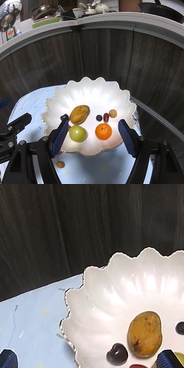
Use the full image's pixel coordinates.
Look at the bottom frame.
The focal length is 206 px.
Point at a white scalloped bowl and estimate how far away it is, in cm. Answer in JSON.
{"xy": [123, 284], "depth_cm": 36.1}
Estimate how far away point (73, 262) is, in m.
0.707
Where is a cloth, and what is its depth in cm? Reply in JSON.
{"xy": [9, 337], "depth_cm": 33.9}
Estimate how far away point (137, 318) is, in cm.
29.3
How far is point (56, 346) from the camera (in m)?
0.318
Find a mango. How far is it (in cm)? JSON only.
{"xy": [144, 334], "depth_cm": 26.4}
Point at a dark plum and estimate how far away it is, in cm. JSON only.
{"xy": [117, 354], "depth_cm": 26.5}
